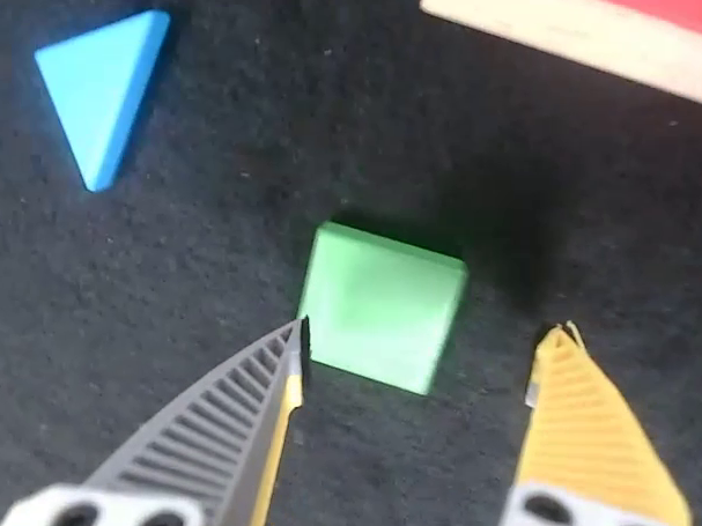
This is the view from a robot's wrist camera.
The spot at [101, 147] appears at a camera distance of 12.6 cm.
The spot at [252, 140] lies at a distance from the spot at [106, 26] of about 4.3 cm.
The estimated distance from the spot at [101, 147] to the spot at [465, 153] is 8.7 cm.
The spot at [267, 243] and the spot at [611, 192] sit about 8.0 cm from each other.
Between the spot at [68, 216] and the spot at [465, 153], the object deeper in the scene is the spot at [68, 216].
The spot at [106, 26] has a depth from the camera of 12.2 cm.
